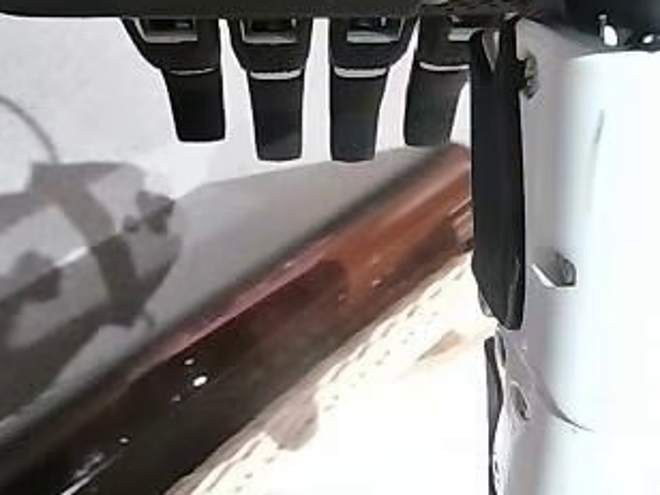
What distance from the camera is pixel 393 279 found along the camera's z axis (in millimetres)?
296

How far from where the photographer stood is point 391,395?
25.1cm

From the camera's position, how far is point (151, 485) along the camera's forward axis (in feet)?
0.812

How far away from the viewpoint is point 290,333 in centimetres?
27.6

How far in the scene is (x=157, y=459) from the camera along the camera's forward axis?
0.249 meters

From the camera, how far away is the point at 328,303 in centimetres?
28.4
